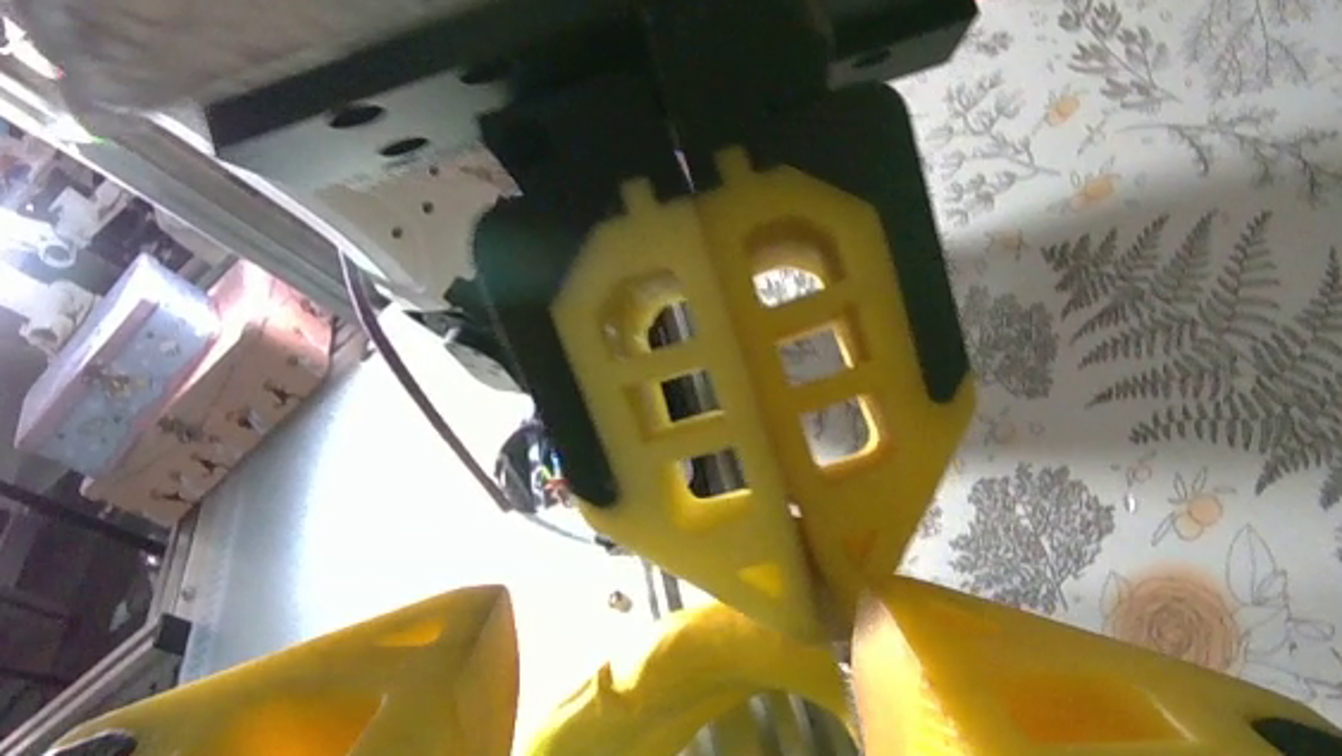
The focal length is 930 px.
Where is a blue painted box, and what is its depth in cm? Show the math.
Position in the image: (103, 389)
Edge pixels: (53, 459), (183, 283)
Size in pixels = sqrt((183 - 53)^2 + (459 - 283)^2) = 219 px
True size ≈ 17.8 cm
Depth = focal length * true size / size in pixels = 930 * 17.8 / 219 = 75.6 cm
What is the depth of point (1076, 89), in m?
0.46
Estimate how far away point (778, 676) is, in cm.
32.7
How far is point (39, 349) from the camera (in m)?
1.19
